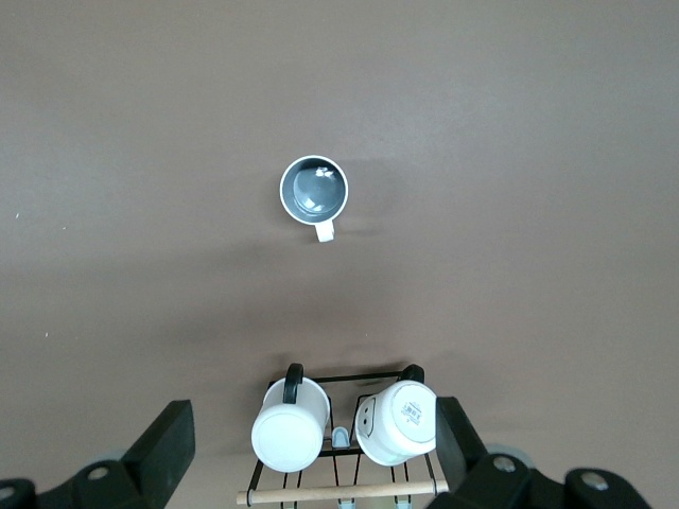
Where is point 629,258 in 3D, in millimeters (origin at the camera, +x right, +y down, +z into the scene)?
(418, 3, 591)

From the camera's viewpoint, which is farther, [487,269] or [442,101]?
[487,269]

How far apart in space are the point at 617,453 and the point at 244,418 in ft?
1.97

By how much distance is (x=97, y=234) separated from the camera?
600 millimetres

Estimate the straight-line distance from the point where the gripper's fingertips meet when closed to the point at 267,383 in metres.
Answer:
0.51

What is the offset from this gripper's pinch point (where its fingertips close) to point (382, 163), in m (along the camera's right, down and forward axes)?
(0.067, -0.189, 0.411)

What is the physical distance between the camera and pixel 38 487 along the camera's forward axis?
0.68 metres

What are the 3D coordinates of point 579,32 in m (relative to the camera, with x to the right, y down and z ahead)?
(0.313, -0.296, 0.536)

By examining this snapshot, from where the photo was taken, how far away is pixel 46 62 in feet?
1.82

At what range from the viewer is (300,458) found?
0.49m

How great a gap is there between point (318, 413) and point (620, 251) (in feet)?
1.59

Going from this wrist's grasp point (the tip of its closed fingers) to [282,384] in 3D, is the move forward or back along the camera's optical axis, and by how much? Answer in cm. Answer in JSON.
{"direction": "forward", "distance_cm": 39.0}

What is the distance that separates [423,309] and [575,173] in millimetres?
286

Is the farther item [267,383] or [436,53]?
[267,383]

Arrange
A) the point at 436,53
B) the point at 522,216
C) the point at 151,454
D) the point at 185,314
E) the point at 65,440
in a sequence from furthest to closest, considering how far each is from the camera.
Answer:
the point at 65,440
the point at 185,314
the point at 522,216
the point at 436,53
the point at 151,454

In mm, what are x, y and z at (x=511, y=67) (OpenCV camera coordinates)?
(228, -253, 546)

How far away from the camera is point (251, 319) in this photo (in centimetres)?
62.1

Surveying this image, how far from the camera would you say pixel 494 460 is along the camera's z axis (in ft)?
0.34

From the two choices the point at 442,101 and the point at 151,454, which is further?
the point at 442,101

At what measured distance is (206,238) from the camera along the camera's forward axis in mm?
599

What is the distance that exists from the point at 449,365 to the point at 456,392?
0.159 ft

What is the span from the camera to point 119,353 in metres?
0.64

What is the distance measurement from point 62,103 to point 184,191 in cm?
20.4

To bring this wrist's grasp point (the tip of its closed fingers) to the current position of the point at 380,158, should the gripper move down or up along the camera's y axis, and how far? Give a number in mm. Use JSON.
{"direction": "up", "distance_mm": 196}

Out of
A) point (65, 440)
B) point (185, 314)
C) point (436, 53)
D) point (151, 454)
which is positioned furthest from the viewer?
point (65, 440)

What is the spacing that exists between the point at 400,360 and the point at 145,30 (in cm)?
58.8

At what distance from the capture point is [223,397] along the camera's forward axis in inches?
25.43
